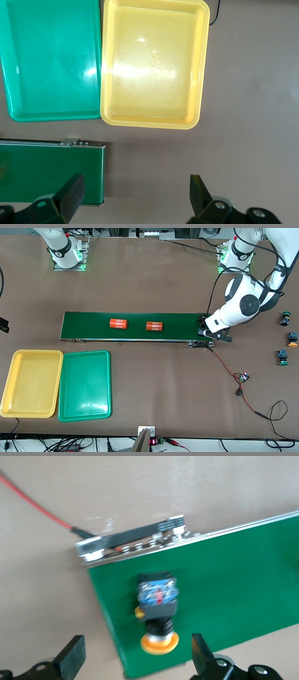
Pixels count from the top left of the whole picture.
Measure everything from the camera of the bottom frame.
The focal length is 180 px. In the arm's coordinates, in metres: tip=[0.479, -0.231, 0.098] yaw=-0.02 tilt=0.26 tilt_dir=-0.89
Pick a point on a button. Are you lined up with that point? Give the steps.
Button: pixel (158, 614)
Spot straight below the gripper: (135, 615)
Offset right in the image ≈ 0.021 m
Offset up in the image ≈ 0.013 m
Image right, in the arm's axes = (cos(yaw), sin(yaw)) = (cos(-0.02), sin(-0.02)) = (1.000, -0.020)
Image up, in the arm's axes = (-sin(yaw), cos(yaw)) = (0.020, 1.000)
Move = offset right × image right + offset up × image up = 0.021 × (1.000, -0.020) + 0.013 × (0.020, 1.000) = (0.021, 0.013) m
New position = tip + move = (0.479, -0.231) + (0.021, 0.013) = (0.500, -0.218) m
Distance to move = √(0.021² + 0.013²) = 0.025 m
Lined up (within 0.02 m)? 0.025 ≥ 0.02, so no
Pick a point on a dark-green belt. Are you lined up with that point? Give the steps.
Dark-green belt: pixel (233, 577)
Spot straight below the gripper: (135, 615)
Offset right in the image ≈ 0.115 m
Offset up in the image ≈ 0.037 m
Image right, in the arm's axes = (cos(yaw), sin(yaw)) = (cos(-0.02), sin(-0.02)) = (1.000, -0.020)
Image up, in the arm's axes = (-sin(yaw), cos(yaw)) = (0.020, 1.000)
Move = offset right × image right + offset up × image up = 0.115 × (1.000, -0.020) + 0.037 × (0.020, 1.000) = (0.116, 0.035) m
New position = tip + move = (0.479, -0.231) + (0.116, 0.035) = (0.595, -0.196) m
Distance to move = √(0.116² + 0.035²) = 0.121 m
Lined up (within 0.02 m)? 0.121 ≥ 0.02, so no
